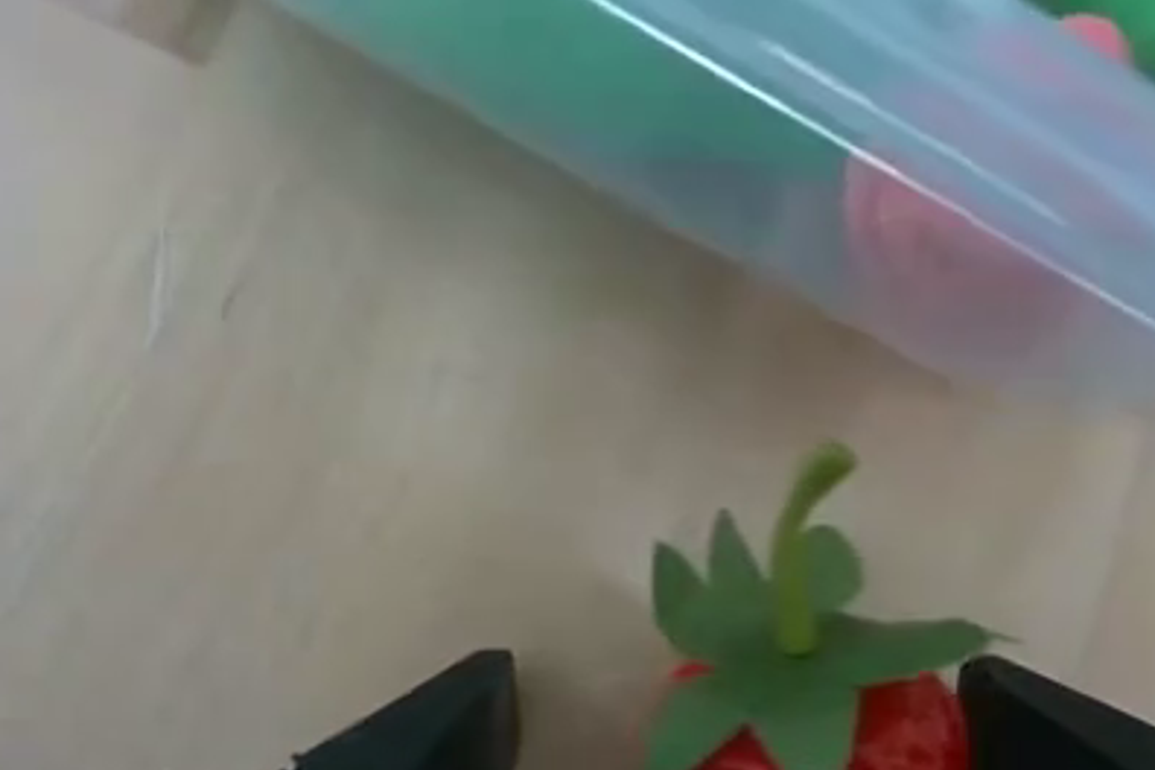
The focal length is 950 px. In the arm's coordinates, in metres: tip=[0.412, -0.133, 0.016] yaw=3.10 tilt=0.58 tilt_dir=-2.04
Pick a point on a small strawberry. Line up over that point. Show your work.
Small strawberry: at (809, 751)
Going straight down, the gripper lands at: (739, 693)
Error right in the picture ≈ 0.003 m
Error up in the picture ≈ -0.006 m
Picture right, in the arm's axes = (cos(yaw), sin(yaw)) = (cos(3.10), sin(3.10)) = (-0.999, 0.042)
Picture up, in the arm's axes = (-sin(yaw), cos(yaw)) = (-0.042, -0.999)
Move = error right · picture right + error up · picture up = 0.003 · (-0.999, 0.042) + (-0.006) · (-0.042, -0.999) = (-0.003, 0.006) m
Goal = tip + move = (0.412, -0.133) + (-0.003, 0.006) = (0.409, -0.127) m
Length of the move = √((-0.003)² + 0.006²) = 0.007 m
Lined up before the move (within 0.02 m)? 0.007 < 0.02, so yes
